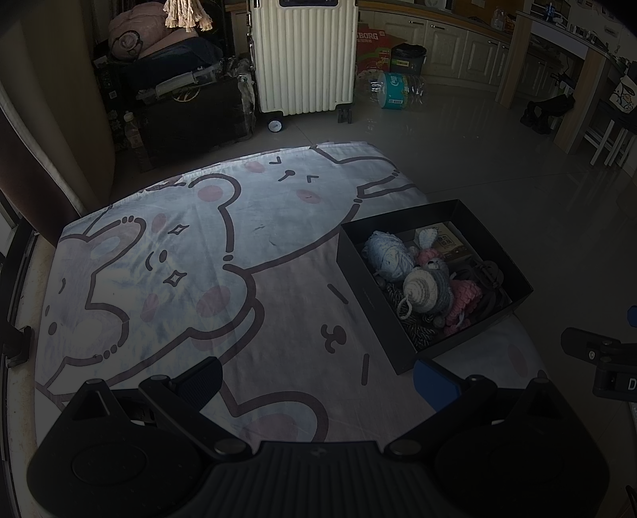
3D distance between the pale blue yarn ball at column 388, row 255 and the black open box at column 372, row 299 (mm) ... 56
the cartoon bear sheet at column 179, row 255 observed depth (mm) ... 405
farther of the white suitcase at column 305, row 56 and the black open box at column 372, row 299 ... white suitcase
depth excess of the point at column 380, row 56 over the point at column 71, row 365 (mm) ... 735
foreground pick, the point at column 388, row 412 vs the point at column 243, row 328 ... point at column 388, row 412
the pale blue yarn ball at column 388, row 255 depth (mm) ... 330
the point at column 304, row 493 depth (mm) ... 45
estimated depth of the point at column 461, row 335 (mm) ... 284
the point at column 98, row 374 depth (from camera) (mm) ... 302
